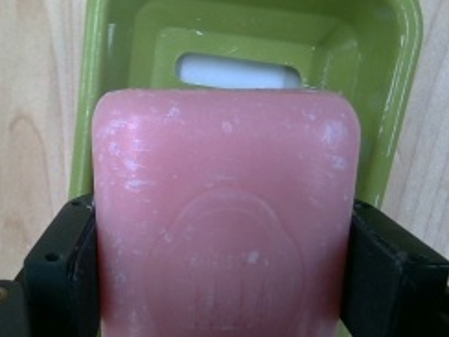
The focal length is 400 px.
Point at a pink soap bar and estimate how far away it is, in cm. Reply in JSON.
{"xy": [225, 164], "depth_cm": 7.1}
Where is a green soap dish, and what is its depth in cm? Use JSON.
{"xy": [341, 41], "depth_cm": 12.4}
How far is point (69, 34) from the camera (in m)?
0.150
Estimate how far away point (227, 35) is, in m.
0.132
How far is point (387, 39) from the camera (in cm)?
11.1
